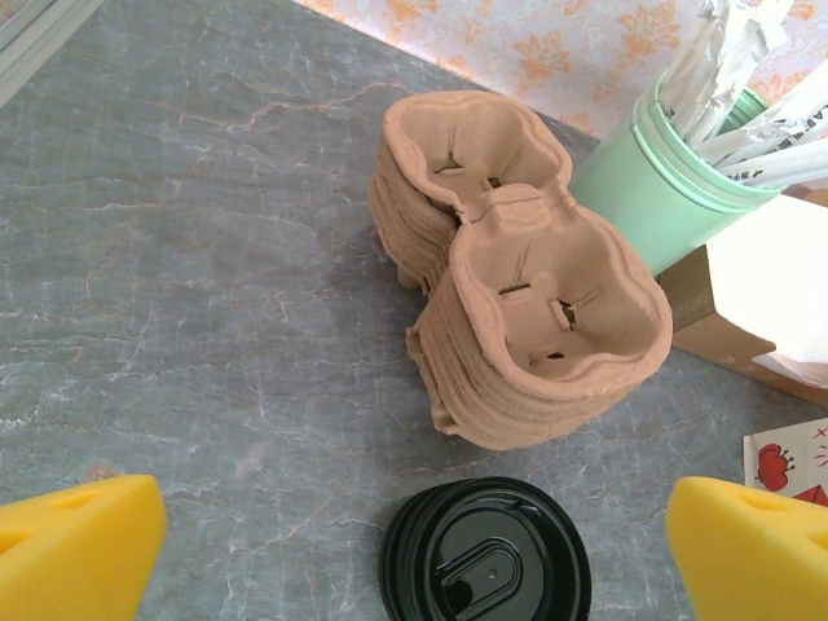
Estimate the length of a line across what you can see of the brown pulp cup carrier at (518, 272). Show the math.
True size ≈ 22.0 cm
Edge pixels: (454, 92), (574, 427)
Apparent size = sqrt((574 - 454)^2 + (427 - 92)^2) = 356 px
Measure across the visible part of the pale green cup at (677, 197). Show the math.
True size ≈ 9.5 cm
Edge pixels: (609, 136), (717, 232)
Apparent size = sqrt((717 - 609)^2 + (232 - 136)^2) = 144 px
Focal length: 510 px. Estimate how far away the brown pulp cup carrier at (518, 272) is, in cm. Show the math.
Distance = focal length * true size / apparent size = 510 * 22.0 / 356 = 31.5 cm
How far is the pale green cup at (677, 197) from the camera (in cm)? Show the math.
Distance = focal length * true size / apparent size = 510 * 9.5 / 144 = 33.6 cm
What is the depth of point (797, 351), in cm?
40.8
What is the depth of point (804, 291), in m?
0.444
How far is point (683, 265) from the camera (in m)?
0.432
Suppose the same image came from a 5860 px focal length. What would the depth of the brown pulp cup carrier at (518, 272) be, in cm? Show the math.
Distance = focal length * true size / apparent size = 5860 * 22.0 / 356 = 362.1 cm
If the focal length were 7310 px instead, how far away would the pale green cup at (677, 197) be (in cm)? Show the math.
Distance = focal length * true size / apparent size = 7310 * 9.5 / 144 = 482.3 cm
